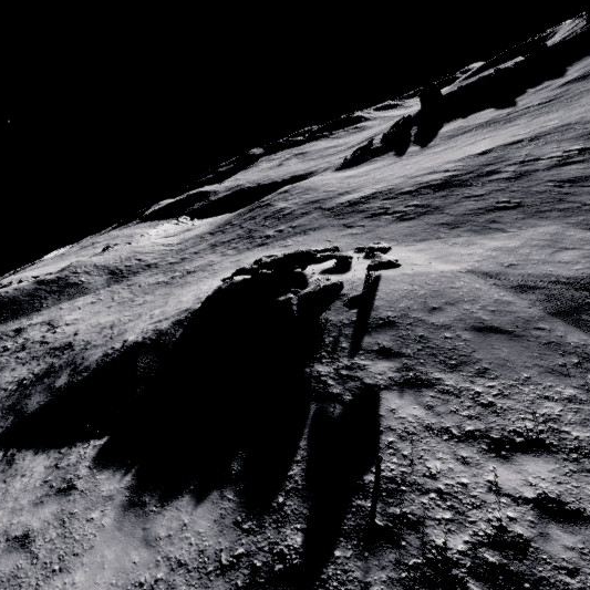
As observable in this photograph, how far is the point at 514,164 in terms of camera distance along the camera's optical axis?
1714 cm

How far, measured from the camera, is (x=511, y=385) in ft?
22.4

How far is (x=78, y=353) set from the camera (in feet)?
52.9

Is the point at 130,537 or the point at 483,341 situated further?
the point at 483,341

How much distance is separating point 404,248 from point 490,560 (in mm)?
10464

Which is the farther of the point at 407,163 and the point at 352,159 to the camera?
the point at 352,159

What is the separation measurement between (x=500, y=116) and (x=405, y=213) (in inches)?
985

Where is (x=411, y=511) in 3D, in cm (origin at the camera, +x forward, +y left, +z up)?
(502, -163, -300)

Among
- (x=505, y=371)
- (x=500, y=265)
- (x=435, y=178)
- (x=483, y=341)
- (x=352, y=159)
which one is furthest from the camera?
(x=352, y=159)

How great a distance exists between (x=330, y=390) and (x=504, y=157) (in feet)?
59.9

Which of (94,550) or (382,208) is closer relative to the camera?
(94,550)

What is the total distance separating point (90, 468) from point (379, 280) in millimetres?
8932

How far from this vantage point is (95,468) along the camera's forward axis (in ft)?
27.3

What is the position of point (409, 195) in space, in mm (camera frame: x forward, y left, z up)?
(18900, -6236, 5480)

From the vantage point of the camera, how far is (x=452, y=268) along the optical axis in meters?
10.6

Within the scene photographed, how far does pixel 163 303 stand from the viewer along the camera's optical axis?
18410 mm

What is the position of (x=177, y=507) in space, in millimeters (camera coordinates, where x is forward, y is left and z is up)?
(6557, 2079, -3763)

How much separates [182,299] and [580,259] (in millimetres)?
15195

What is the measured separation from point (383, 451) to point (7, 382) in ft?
62.9

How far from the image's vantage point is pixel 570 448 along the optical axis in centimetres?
545

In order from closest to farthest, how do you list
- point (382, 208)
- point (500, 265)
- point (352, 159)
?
point (500, 265), point (382, 208), point (352, 159)

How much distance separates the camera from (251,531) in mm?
5613

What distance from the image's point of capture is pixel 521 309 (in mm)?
8489
